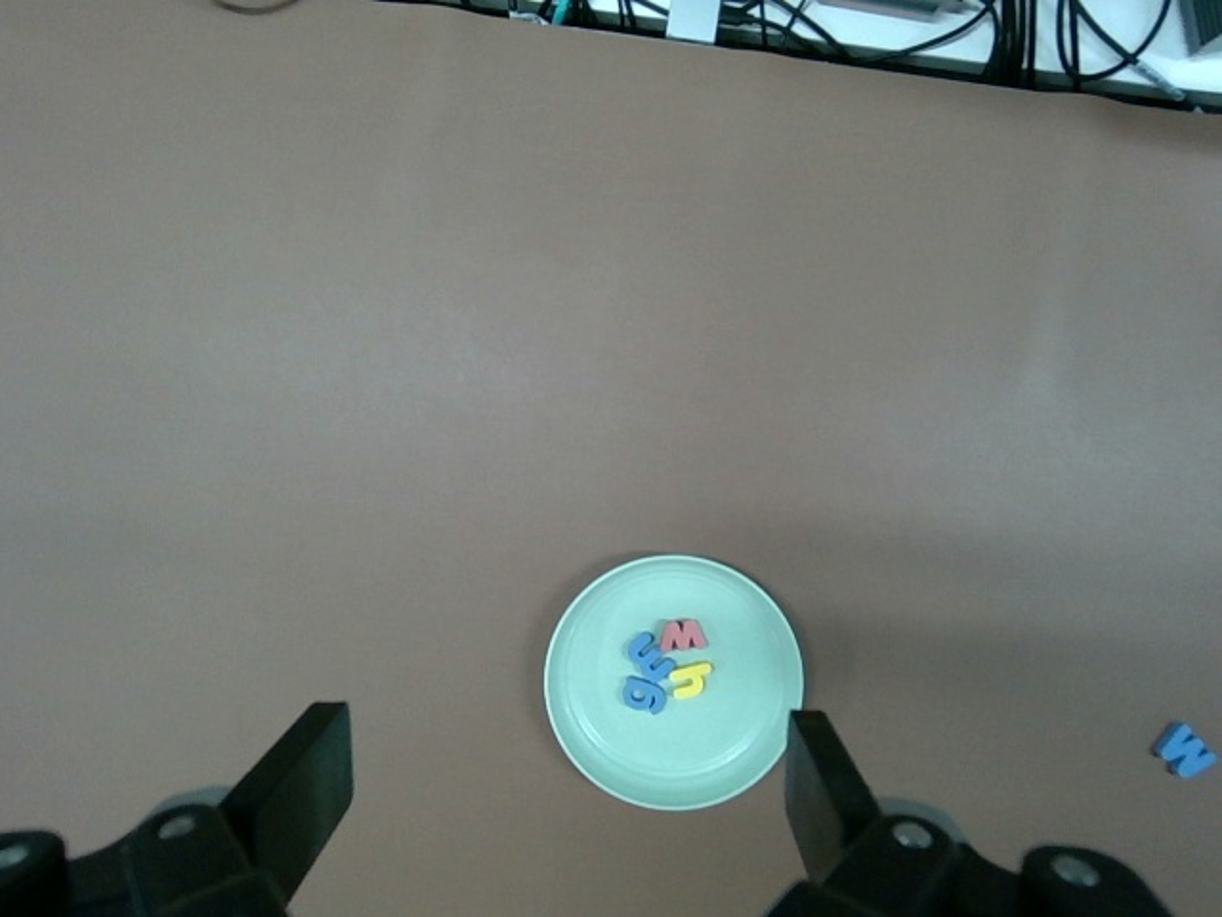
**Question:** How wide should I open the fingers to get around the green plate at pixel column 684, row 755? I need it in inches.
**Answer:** ~7.9 in

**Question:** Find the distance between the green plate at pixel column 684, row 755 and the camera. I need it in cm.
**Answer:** ~58.9 cm

